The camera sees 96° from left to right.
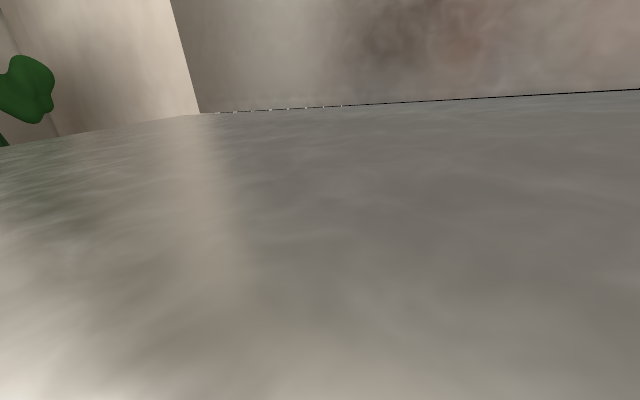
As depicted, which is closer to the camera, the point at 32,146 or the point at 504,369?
the point at 504,369

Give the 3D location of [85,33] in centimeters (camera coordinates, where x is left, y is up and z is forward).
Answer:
(157.8, 112.0, 193.7)

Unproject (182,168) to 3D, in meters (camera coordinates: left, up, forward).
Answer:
(0.160, 0.037, 0.335)

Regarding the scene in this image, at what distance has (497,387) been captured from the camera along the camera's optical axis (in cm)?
7.3

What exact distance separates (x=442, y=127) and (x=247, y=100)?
912 millimetres

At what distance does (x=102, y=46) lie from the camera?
1.864 metres

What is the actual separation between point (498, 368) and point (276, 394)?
6.0 cm

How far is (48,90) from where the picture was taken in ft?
6.936

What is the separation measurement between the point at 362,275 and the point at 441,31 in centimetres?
73.2

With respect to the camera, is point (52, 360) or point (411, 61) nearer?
point (52, 360)

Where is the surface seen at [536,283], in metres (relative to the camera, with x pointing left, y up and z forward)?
(-0.078, -0.030, 0.104)

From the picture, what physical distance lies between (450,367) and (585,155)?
0.231m

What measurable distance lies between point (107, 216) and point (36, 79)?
2708 millimetres

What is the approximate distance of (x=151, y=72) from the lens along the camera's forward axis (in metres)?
1.636

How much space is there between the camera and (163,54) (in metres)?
1.502

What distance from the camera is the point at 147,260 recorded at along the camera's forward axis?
151 mm

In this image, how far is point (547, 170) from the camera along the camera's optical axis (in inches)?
7.88

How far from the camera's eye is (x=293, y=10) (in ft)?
2.821

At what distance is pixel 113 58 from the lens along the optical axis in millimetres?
1838

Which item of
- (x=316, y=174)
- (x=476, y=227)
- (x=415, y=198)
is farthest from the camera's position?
(x=316, y=174)

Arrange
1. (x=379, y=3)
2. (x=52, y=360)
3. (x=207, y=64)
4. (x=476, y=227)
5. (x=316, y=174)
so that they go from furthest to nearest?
(x=207, y=64)
(x=379, y=3)
(x=316, y=174)
(x=476, y=227)
(x=52, y=360)

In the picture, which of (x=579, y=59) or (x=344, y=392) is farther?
(x=579, y=59)

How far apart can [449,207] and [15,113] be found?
2831mm
